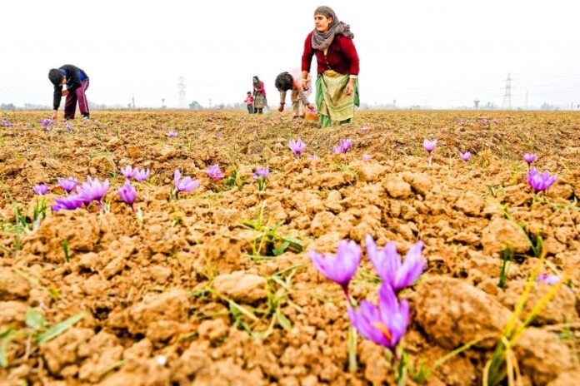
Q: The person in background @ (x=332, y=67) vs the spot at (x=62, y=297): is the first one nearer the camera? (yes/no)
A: no
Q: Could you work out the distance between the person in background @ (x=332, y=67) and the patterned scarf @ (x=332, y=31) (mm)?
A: 438
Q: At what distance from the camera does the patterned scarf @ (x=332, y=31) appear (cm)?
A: 427.6
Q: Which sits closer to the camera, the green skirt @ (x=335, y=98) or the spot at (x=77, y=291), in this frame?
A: spot at (x=77, y=291)
